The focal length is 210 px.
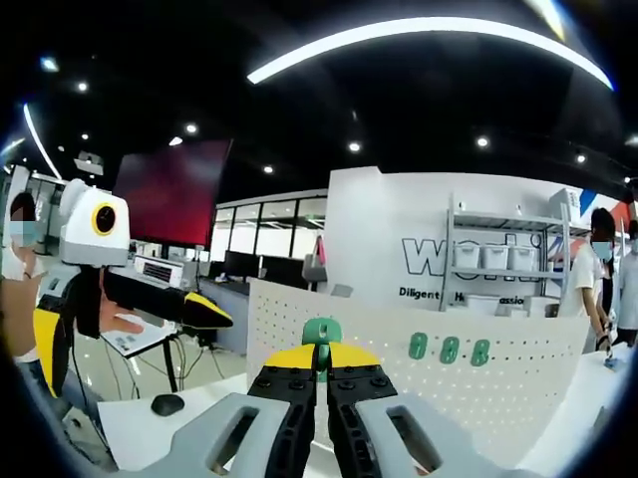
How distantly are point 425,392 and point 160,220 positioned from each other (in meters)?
0.80

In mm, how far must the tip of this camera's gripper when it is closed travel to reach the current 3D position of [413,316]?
204

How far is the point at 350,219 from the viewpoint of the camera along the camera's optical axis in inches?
111.79

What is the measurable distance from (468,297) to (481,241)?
0.80 m

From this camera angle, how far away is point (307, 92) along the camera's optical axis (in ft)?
6.15

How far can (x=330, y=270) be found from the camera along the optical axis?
2869 mm

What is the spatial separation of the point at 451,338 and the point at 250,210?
17.148 ft

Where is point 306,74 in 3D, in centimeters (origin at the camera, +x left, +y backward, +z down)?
(15.9, -160.4, -174.9)

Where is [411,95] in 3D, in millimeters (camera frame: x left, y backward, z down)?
(-941, -1659, -1606)

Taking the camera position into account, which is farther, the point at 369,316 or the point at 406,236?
the point at 406,236

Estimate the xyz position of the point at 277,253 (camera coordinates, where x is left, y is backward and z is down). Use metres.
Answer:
(0.927, -4.321, 0.143)

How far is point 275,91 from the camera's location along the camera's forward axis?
73.31 inches

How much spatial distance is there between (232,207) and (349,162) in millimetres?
3701

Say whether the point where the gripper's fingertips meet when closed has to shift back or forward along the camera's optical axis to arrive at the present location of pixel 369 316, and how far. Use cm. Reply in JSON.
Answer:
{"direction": "forward", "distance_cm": 18.9}

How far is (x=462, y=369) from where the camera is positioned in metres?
0.23

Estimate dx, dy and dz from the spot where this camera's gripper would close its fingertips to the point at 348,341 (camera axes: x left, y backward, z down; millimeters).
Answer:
(-33, -201, 104)

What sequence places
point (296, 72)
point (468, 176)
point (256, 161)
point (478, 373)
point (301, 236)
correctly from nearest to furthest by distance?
point (478, 373)
point (296, 72)
point (468, 176)
point (256, 161)
point (301, 236)

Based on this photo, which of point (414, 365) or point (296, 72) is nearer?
point (414, 365)

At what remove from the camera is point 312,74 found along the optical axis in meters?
1.60

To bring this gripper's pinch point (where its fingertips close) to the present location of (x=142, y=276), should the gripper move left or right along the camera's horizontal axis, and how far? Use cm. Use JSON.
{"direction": "left", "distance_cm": 19.1}

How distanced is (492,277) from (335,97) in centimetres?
281.9

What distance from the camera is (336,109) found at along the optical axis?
2.12 m

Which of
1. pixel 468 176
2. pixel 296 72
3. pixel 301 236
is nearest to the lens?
pixel 296 72

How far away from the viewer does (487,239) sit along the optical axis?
2.03 metres

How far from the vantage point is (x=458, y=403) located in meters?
0.21

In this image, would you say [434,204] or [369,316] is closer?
[369,316]

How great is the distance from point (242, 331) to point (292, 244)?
2323mm
